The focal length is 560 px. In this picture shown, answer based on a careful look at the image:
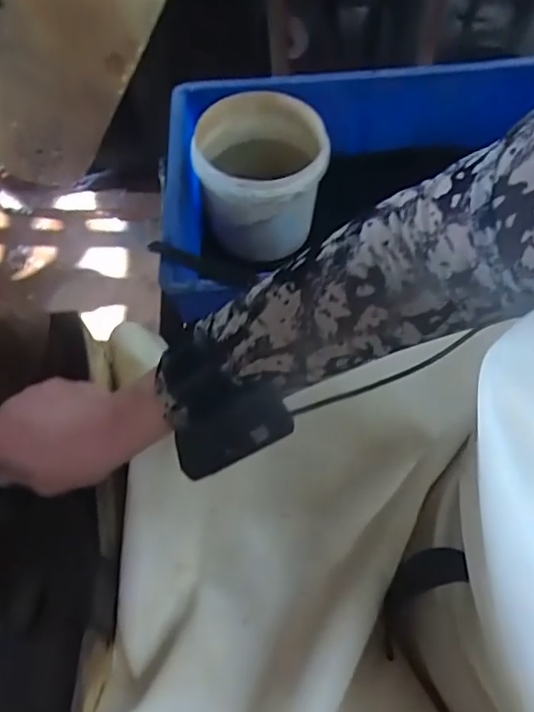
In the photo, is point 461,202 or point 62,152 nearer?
point 461,202

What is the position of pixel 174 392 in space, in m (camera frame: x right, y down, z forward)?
(-0.060, 0.024, 0.366)

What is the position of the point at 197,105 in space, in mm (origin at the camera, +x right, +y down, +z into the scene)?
(-97, -350, 788)

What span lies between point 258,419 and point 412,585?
0.125 metres

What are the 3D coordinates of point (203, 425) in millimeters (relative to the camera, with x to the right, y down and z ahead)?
(-40, 44, 354)

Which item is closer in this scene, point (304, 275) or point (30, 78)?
point (304, 275)

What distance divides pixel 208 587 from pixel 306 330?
0.707 feet

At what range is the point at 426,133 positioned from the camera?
926 mm

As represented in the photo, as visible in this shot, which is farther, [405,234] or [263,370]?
[263,370]

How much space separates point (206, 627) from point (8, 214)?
1.583 meters

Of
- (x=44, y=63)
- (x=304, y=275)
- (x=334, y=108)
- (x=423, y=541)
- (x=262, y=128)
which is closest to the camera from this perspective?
(x=304, y=275)

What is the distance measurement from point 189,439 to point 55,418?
0.330 ft

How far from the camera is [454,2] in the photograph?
2.130m

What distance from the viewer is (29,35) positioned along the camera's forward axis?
1141 millimetres

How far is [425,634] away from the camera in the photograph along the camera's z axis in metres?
0.358

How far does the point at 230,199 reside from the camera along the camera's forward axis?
0.661 m

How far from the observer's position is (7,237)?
171.1cm

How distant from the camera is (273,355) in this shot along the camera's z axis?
0.343m

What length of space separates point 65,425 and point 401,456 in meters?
0.237

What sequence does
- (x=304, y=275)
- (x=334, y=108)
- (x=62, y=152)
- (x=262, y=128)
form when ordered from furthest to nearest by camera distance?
(x=62, y=152) → (x=334, y=108) → (x=262, y=128) → (x=304, y=275)

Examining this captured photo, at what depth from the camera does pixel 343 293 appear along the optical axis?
316 mm

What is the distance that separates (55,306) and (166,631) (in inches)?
53.99

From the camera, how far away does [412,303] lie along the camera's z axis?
31.4 cm
